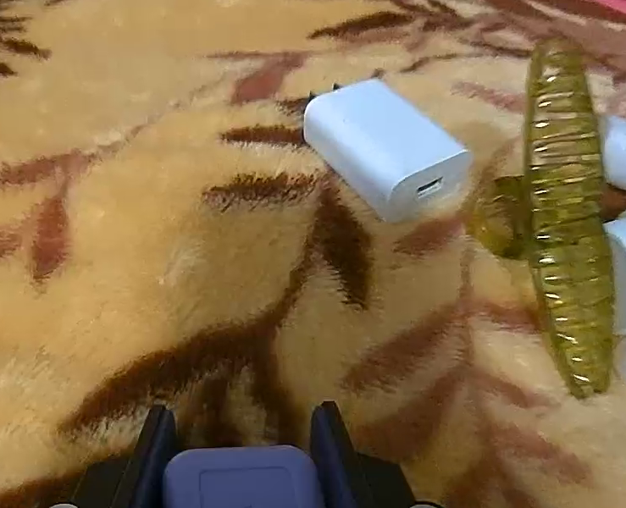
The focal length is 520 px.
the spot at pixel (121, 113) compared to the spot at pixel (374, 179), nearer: The spot at pixel (374, 179).
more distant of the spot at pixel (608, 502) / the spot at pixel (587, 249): The spot at pixel (587, 249).
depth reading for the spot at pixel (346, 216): 17.5 cm.
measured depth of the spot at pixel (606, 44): 32.4 cm.
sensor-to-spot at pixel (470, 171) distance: 19.6 cm.
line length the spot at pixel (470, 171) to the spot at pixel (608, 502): 12.9 cm.
